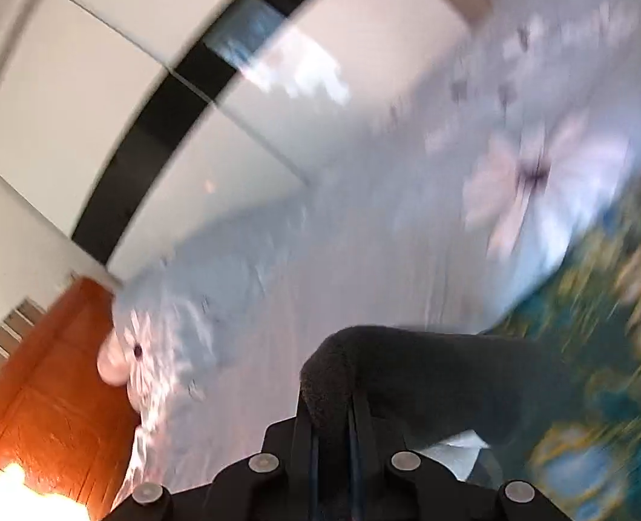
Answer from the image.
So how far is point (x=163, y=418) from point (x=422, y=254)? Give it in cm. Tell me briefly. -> Between point (x=163, y=418) and point (x=422, y=254), the distance is 72.8 cm.
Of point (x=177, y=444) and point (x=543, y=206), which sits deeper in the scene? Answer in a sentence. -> Depth comparison of point (x=177, y=444) and point (x=543, y=206): the farther is point (x=177, y=444).
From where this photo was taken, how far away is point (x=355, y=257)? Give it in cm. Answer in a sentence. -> The estimated depth of point (x=355, y=257) from the camera is 58.9 cm.
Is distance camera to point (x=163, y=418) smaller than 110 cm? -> yes
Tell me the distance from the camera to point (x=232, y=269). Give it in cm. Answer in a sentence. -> Relative to the camera, point (x=232, y=269) sits at a depth of 105.7 cm.
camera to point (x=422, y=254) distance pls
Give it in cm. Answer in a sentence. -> The distance from the camera to point (x=422, y=254) comes out to 43.3 cm.
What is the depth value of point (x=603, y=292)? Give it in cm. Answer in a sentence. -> The estimated depth of point (x=603, y=292) from the camera is 24.7 cm.
